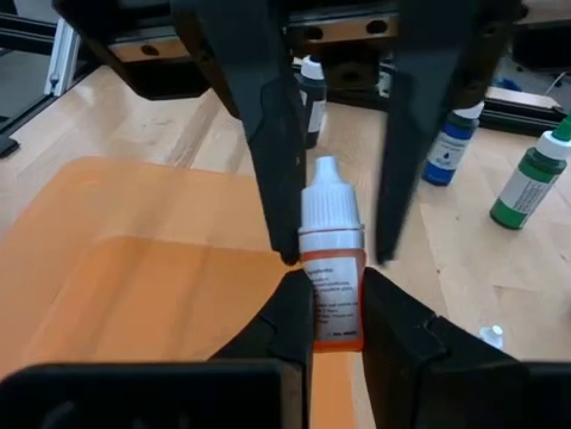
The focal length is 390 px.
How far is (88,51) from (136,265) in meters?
0.377

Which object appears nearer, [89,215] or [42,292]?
[42,292]

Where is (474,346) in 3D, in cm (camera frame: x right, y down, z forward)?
(3.1, 2.2, 6.1)

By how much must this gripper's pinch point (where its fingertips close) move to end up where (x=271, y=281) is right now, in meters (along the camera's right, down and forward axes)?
(-0.024, 0.031, 0.175)

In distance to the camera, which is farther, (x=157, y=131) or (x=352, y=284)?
(x=157, y=131)

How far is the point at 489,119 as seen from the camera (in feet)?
1.749

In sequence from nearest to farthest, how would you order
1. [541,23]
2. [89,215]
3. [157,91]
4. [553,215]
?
[541,23] < [157,91] < [89,215] < [553,215]

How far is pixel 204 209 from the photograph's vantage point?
0.294 metres

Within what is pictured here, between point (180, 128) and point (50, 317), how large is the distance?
25.4 cm

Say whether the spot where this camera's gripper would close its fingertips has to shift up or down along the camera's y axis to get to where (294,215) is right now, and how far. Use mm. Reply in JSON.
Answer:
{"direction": "up", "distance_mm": 19}

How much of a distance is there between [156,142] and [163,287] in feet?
0.642

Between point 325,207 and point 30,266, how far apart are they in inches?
8.41

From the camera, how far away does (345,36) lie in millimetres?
123

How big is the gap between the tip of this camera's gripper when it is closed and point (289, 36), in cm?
7.9

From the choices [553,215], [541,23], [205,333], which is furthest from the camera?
[553,215]

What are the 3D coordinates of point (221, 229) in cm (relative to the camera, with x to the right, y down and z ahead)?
(-5.0, 1.2, 30.3)

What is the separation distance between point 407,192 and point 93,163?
0.241 m

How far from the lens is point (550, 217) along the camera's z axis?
39.4cm

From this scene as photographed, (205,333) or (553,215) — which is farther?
(553,215)

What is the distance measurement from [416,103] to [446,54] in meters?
0.015

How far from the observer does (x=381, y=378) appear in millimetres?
78

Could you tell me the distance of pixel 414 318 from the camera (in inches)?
2.84

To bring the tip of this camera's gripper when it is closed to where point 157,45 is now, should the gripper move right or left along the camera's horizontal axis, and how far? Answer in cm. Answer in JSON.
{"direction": "left", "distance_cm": 6.1}

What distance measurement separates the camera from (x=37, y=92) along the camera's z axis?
1.505 ft

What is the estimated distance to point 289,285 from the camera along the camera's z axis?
0.090m

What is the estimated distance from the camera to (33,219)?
0.227 m

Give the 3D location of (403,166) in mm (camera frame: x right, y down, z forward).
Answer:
(30, -12, 98)
